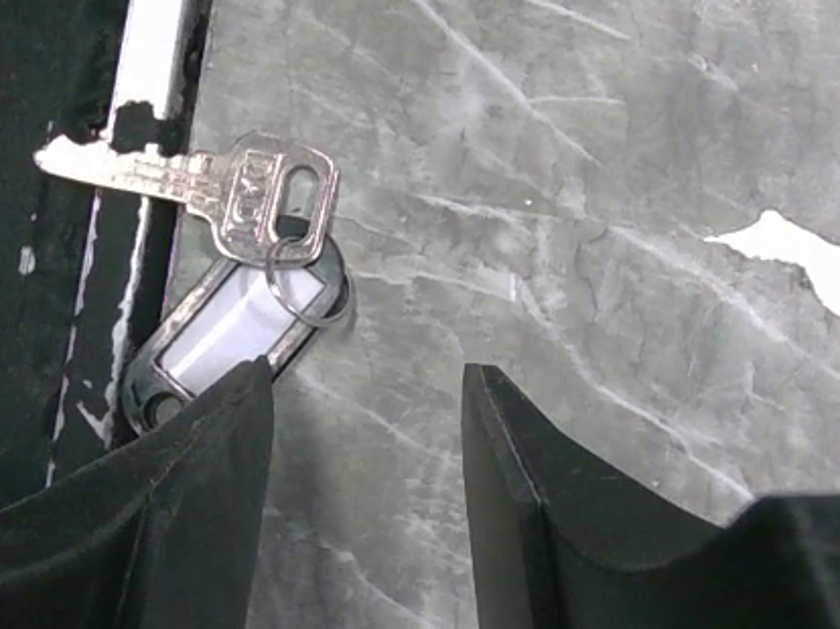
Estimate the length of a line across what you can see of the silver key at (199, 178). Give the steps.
True size ≈ 4.5 cm
Edges: (94, 144), (329, 222)
Apparent size = √((329 - 94)² + (222 - 144)²) = 248 px
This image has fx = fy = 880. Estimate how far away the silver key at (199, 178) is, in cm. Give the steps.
Distance from the camera = focal length × true size / apparent size = 880 × 4.5 / 248 = 16.0 cm
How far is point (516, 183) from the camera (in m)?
0.167
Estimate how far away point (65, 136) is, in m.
0.158
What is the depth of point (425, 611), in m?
0.162
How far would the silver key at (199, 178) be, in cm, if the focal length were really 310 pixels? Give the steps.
Distance from the camera = focal length × true size / apparent size = 310 × 4.5 / 248 = 5.6 cm
